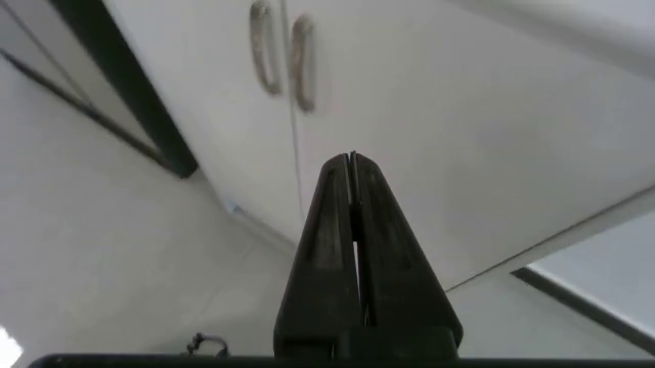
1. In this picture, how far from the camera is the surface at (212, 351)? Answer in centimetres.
Around 81.6 centimetres.
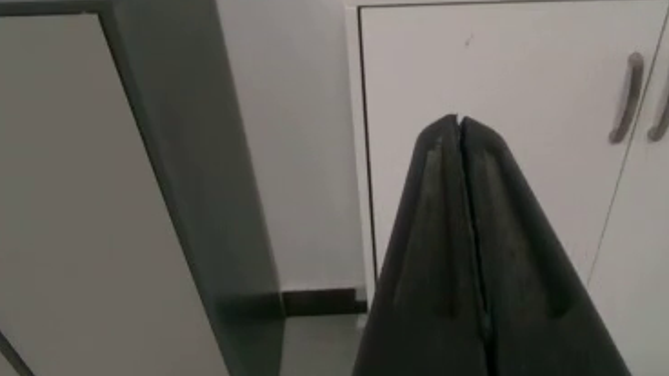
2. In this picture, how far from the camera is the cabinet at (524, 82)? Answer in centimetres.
Around 47.9 centimetres.
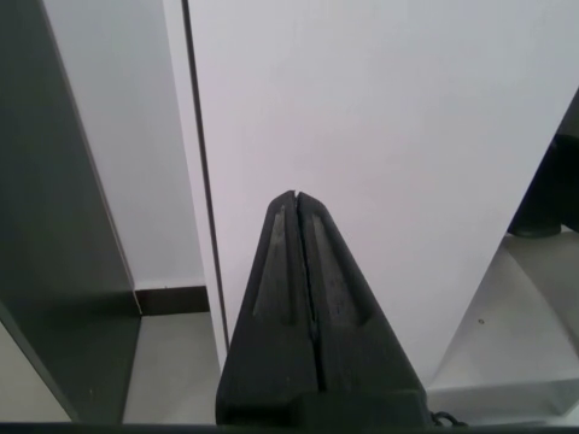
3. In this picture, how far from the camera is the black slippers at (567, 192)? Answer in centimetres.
Around 46.1 centimetres.
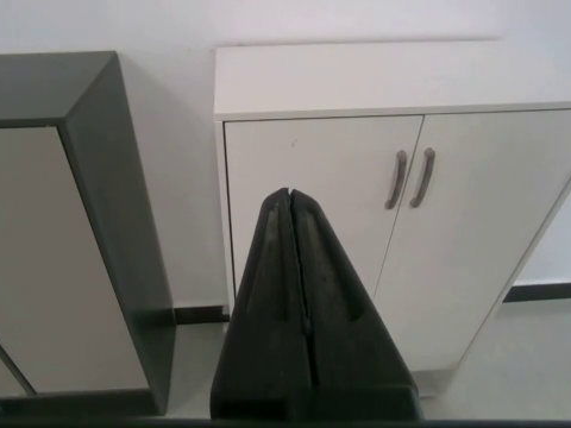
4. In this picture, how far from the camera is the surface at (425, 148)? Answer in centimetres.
Around 51.2 centimetres.
